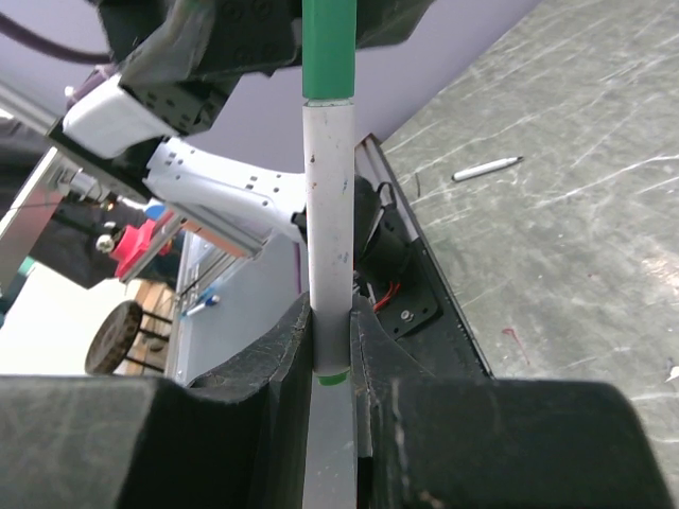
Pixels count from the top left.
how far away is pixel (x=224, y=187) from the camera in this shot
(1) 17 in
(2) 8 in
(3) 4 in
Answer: (1) 17 in
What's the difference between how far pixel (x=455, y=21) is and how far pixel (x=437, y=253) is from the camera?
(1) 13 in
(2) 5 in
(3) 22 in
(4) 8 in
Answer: (2) 5 in
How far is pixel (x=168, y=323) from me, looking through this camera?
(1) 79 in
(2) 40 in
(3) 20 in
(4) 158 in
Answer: (1) 79 in
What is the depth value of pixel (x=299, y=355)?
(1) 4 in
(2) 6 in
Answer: (1) 4 in
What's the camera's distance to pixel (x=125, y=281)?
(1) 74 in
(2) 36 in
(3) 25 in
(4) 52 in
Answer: (4) 52 in
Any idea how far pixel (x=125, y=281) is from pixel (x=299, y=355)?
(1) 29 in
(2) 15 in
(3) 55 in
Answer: (3) 55 in
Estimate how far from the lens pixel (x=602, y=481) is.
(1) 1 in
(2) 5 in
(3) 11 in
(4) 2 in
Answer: (1) 1 in
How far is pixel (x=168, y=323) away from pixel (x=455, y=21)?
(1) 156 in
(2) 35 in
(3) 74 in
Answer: (3) 74 in
